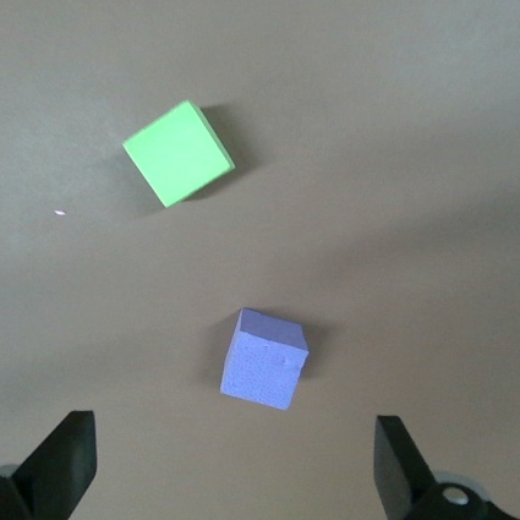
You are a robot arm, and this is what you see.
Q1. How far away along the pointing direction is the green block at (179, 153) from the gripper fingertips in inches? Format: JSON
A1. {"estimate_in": 8.2}

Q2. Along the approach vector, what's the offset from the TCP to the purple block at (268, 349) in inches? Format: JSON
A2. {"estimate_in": 9.0}

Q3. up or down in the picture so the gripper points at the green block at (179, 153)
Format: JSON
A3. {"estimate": "up"}

